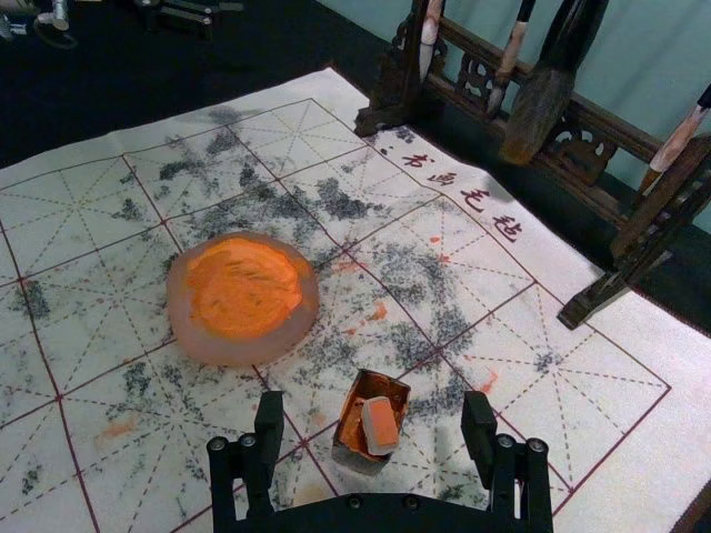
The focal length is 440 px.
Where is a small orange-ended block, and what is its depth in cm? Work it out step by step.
Location: (379, 419)
Endpoints: (363, 429), (395, 422)
Apparent size = √((395 - 363)² + (429 - 422)²) = 33 px
True size ≈ 1.3 cm
Depth = focal length × true size / apparent size = 440 × 1.3 / 33 = 17.3 cm
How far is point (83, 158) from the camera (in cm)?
37.3
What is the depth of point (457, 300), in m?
0.294
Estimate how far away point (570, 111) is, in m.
0.279
